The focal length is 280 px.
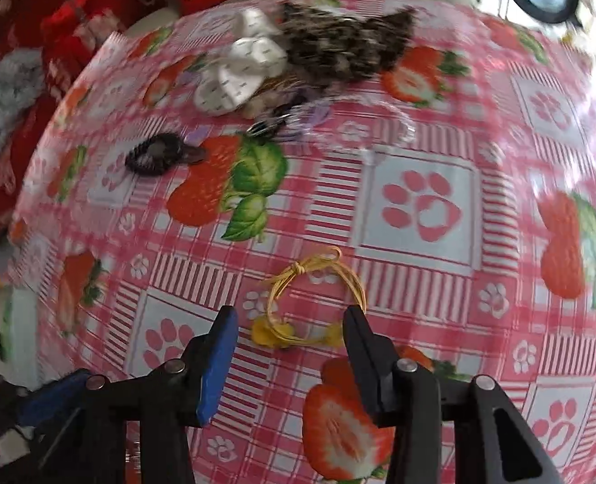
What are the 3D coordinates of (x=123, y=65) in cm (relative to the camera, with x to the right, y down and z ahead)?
(-27.3, -28.2, 30.8)

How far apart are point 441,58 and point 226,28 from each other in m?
0.252

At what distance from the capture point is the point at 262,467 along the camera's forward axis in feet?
0.387

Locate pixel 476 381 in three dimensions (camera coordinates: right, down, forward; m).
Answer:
(0.055, 0.042, 0.064)

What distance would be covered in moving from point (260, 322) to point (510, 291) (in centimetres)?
14.0

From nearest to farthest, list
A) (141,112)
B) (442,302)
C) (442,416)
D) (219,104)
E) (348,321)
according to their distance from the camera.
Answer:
(442,416)
(348,321)
(442,302)
(219,104)
(141,112)

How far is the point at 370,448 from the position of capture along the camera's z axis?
111 millimetres

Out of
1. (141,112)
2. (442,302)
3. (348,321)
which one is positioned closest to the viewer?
(348,321)

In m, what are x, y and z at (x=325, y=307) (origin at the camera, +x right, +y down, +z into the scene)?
(0.015, 0.034, 0.141)

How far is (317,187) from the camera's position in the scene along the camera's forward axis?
0.163 metres

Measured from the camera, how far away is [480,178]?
14.1 cm

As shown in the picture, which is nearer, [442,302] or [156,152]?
[442,302]

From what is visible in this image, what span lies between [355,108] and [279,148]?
0.061 m

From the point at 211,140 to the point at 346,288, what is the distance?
14.7 centimetres

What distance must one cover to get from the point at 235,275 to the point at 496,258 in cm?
15.0

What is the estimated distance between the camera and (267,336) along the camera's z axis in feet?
0.458

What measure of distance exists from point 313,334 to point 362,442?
6.6 cm

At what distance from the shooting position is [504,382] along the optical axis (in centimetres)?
10.4

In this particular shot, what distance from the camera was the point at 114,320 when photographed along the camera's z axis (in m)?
0.167

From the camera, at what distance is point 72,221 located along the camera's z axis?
214mm

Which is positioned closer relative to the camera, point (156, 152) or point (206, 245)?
point (206, 245)

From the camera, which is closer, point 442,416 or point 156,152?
point 442,416

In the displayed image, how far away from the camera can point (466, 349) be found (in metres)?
0.116
